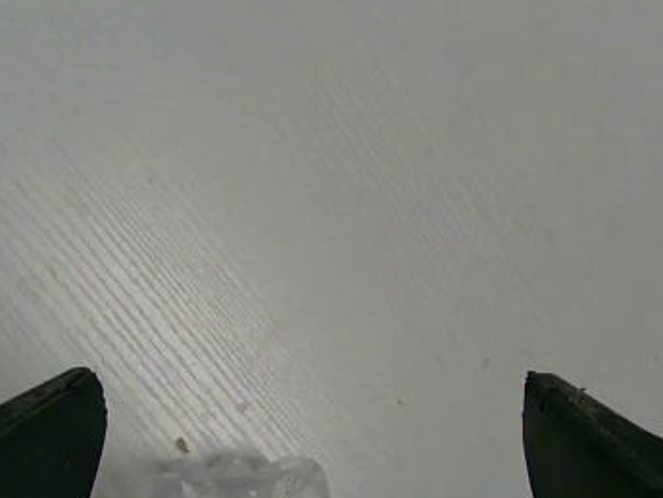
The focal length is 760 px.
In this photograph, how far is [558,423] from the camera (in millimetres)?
122

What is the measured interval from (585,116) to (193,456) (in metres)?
0.276

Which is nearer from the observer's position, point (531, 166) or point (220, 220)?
point (220, 220)

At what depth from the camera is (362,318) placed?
0.338m

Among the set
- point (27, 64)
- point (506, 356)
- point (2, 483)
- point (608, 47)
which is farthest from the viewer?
point (608, 47)

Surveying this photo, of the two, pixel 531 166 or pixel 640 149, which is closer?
pixel 531 166

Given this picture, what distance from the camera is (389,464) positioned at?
333mm

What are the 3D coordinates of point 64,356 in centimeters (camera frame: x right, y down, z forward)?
(-10.0, 4.0, 28.0)

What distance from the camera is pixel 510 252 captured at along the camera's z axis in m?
0.381

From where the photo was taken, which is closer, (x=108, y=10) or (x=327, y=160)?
(x=108, y=10)

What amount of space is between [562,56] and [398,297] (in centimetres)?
17.1

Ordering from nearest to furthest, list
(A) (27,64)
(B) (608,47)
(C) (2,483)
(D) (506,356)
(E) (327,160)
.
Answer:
(C) (2,483) → (A) (27,64) → (E) (327,160) → (D) (506,356) → (B) (608,47)

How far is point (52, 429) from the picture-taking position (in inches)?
4.82

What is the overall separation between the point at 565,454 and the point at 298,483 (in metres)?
0.208

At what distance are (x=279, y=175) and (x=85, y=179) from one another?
0.267 feet

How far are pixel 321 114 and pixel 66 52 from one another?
0.110 meters

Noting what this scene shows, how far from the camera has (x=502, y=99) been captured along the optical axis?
39.2 centimetres

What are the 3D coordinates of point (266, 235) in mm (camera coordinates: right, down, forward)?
(-28, -5, 323)

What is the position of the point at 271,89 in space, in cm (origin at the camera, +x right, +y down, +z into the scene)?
(-2.6, -6.9, 33.5)

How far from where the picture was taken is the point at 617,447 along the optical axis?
0.326 feet

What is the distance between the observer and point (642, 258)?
422 millimetres

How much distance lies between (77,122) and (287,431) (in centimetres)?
15.0

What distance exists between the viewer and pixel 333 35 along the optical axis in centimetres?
35.3
